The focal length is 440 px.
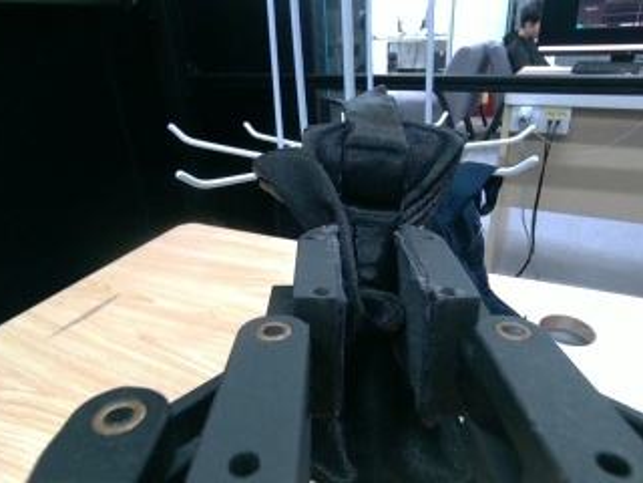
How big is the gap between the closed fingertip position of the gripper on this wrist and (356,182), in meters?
0.027

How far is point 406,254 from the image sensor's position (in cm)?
9.4

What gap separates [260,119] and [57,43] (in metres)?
0.561

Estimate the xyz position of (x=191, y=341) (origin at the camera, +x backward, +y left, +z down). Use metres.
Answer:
(-0.431, 0.126, 0.097)

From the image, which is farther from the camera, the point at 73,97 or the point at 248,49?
the point at 248,49

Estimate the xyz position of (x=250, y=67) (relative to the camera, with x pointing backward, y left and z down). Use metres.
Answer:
(-1.408, 0.228, -0.559)

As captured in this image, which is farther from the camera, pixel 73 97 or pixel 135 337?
pixel 73 97

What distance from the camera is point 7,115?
41.07 inches

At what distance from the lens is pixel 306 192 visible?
12.7 centimetres

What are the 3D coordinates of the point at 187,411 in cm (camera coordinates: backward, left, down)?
(-6.8, 2.1, 2.6)

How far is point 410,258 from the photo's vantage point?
91 millimetres

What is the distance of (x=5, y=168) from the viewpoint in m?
1.054

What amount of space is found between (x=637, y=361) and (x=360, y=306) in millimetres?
389

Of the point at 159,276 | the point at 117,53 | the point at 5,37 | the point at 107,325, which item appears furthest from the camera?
the point at 117,53

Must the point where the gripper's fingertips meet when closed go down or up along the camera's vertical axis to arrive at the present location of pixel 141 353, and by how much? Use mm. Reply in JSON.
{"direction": "down", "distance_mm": 100}

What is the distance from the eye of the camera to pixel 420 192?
0.130 meters

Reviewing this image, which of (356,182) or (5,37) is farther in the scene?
(5,37)

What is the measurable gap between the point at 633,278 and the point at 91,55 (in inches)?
77.70

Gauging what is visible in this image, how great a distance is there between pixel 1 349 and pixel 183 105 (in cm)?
110.8

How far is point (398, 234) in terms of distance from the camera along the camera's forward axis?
108 millimetres

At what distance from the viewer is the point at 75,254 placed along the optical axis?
1.251 metres

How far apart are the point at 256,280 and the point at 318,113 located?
106.0 centimetres

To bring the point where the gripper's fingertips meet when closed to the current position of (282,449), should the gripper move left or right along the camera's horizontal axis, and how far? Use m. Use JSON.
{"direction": "left", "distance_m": 0.016}

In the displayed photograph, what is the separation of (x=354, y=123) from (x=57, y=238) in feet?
4.229

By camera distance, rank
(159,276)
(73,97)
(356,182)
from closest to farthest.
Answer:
(356,182) < (159,276) < (73,97)

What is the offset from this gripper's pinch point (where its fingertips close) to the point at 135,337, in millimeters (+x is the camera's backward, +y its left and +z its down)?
(-330, 198, 89)

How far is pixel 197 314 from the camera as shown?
470 mm
